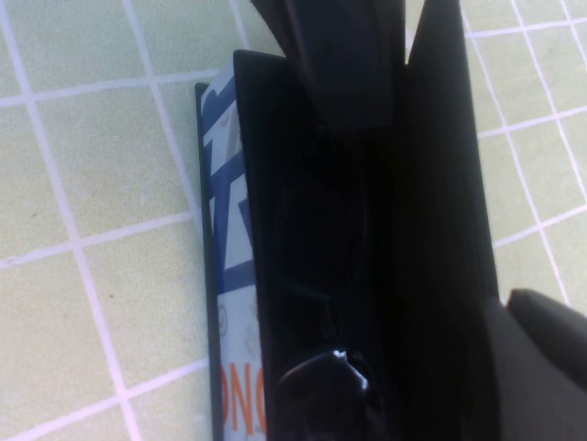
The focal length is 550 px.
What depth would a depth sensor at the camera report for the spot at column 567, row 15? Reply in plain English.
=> Roughly 0.299 m.
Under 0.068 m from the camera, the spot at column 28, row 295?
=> No
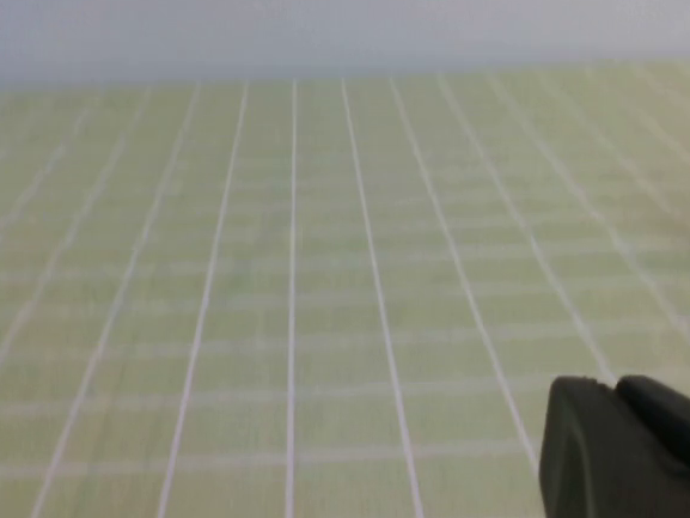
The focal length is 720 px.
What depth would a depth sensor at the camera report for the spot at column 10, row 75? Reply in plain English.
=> Roughly 0.762 m.
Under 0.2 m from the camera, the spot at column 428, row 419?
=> No
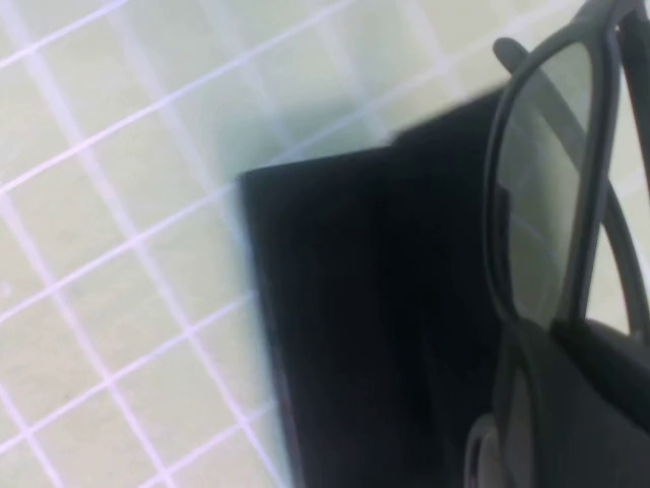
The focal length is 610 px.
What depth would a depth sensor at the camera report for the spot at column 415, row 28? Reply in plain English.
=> Roughly 0.286 m.
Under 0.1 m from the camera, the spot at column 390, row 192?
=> No
